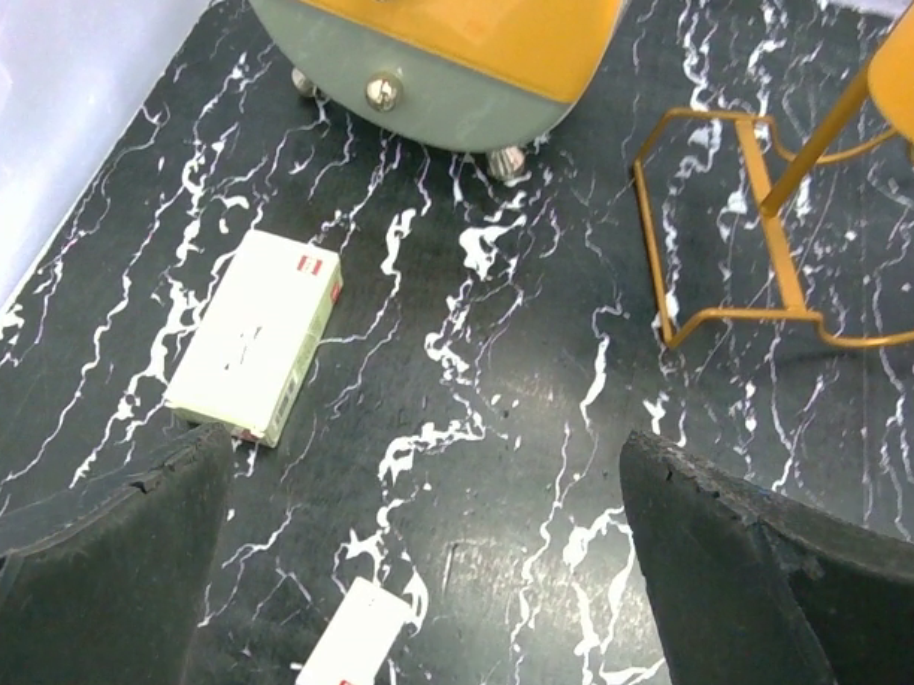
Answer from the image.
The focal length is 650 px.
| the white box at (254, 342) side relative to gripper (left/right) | left |
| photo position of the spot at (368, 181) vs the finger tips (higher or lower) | higher |
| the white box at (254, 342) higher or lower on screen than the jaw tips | higher |
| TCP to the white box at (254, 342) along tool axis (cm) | 14.5 |
